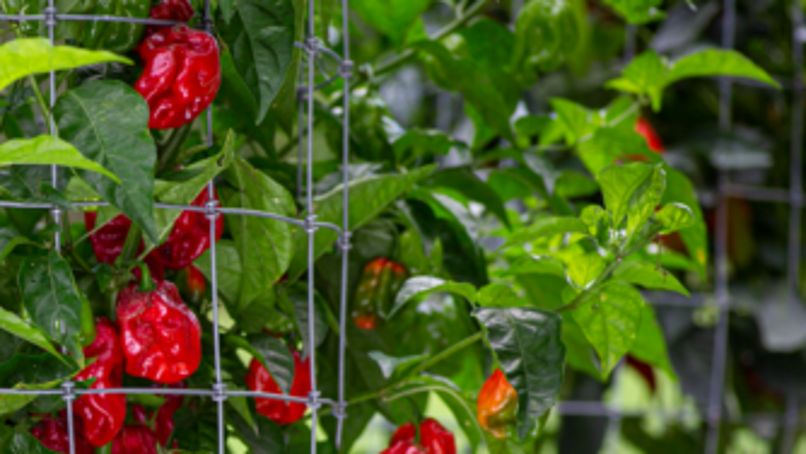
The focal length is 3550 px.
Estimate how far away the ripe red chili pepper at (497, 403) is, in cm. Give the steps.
Opposite edges: (500, 369), (492, 435)
True span ≈ 3.4 cm
Span in pixels = √((500 − 492)² + (435 − 369)²) = 66 px
Distance = focal length × true span / span in pixels = 3550 × 3.4 / 66 = 182.9 cm
